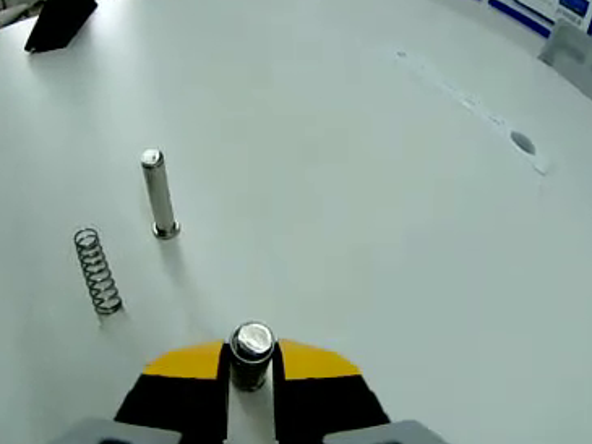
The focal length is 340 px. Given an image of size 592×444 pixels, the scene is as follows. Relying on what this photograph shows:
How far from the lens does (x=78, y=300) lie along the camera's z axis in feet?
0.514

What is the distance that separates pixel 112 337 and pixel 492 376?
0.212 metres

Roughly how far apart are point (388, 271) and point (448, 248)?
5.4 centimetres

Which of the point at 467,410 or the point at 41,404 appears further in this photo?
the point at 467,410

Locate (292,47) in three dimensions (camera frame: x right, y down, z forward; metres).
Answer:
(0.000, -0.220, 0.394)

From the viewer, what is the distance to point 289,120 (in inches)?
11.24

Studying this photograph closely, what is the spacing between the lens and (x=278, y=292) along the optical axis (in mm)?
184

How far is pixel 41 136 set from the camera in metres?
0.231

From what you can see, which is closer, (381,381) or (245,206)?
(381,381)

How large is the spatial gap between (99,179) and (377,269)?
0.647ft

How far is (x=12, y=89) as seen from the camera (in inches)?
10.67

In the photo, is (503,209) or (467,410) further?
(503,209)

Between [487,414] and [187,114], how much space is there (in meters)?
0.314

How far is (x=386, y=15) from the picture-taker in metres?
0.582

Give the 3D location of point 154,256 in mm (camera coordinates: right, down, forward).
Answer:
(-80, 22, 184)

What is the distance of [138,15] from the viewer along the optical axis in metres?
0.435

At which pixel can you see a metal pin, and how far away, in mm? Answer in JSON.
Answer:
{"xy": [250, 344], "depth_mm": 114}

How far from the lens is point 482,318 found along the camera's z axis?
18.9cm
